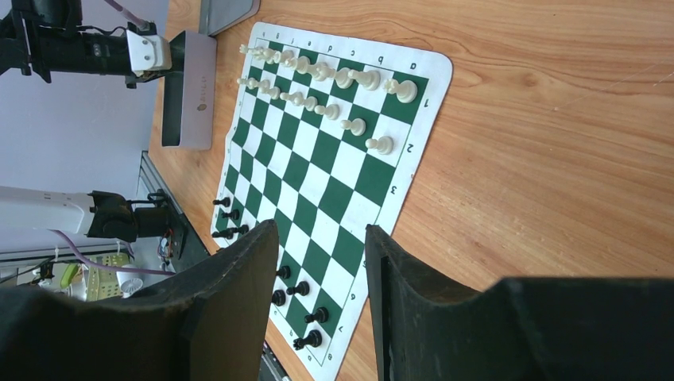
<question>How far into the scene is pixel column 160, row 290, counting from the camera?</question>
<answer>roughly 7.7 cm</answer>
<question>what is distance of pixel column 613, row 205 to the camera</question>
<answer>roughly 17.9 cm</answer>
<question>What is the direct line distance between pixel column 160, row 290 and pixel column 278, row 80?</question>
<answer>roughly 37.8 cm</answer>
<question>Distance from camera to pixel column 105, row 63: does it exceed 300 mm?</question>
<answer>yes</answer>
